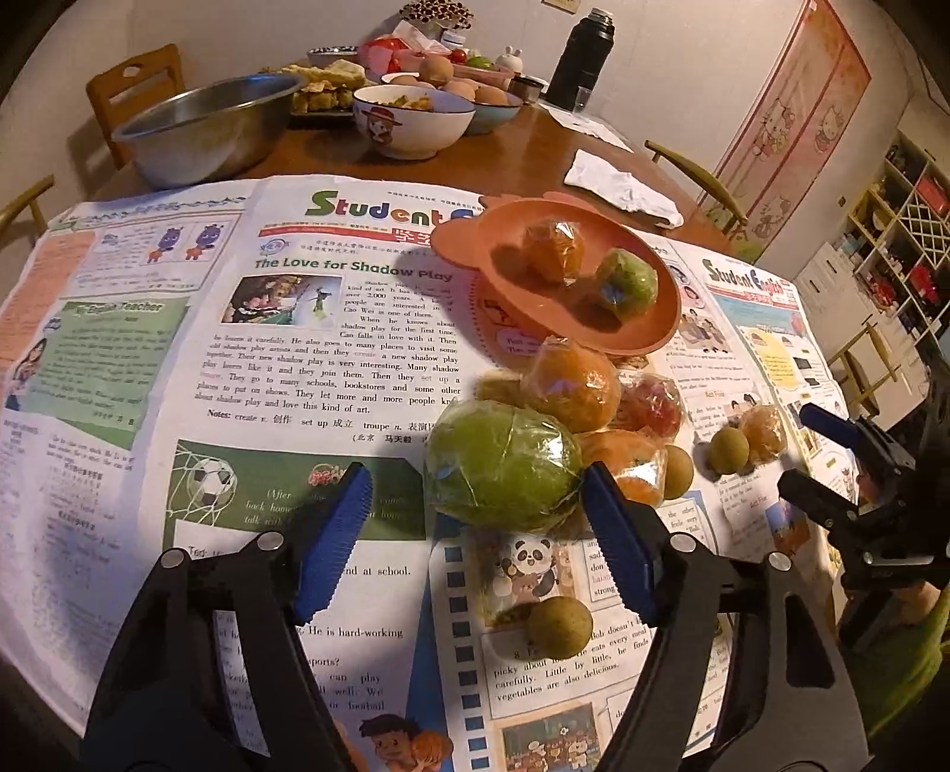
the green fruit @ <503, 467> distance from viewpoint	107 mm.
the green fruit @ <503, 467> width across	50 mm.
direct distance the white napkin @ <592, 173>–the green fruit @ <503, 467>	423 mm.
